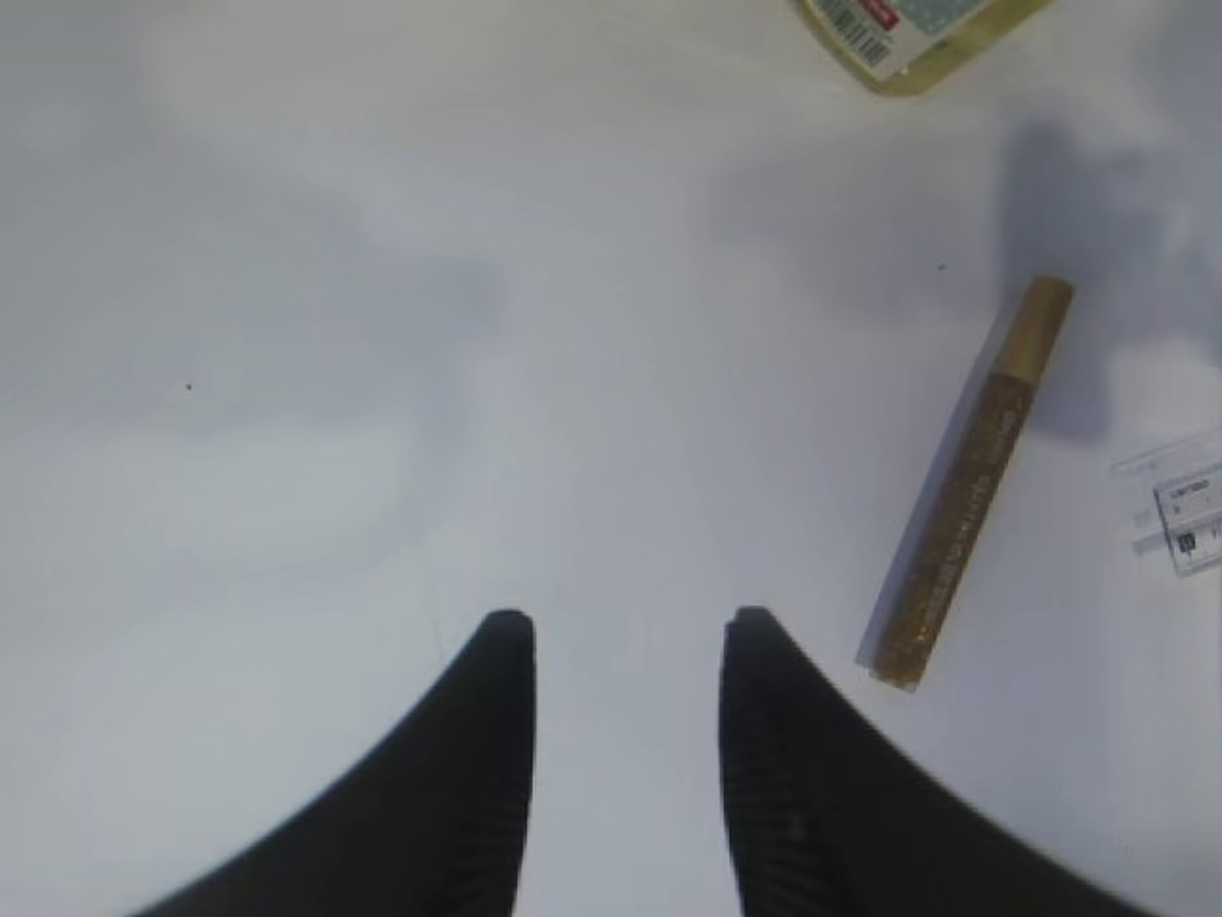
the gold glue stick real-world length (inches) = 5.1
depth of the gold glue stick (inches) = 11.0
